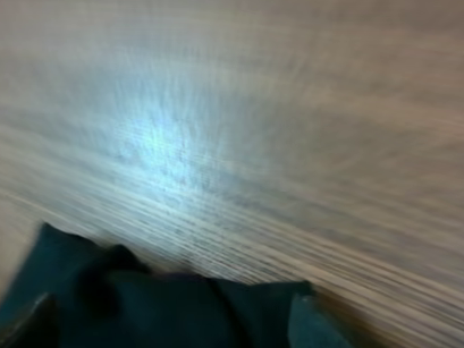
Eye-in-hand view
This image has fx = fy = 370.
(1) What depth would a depth sensor at the camera report for the dark cloth located at (176, 329)?
Solution: Around 147 mm.
(2) My hand camera: how far up or down to the dark cloth located at (176, 329) from my aim?
Solution: 46 mm down.
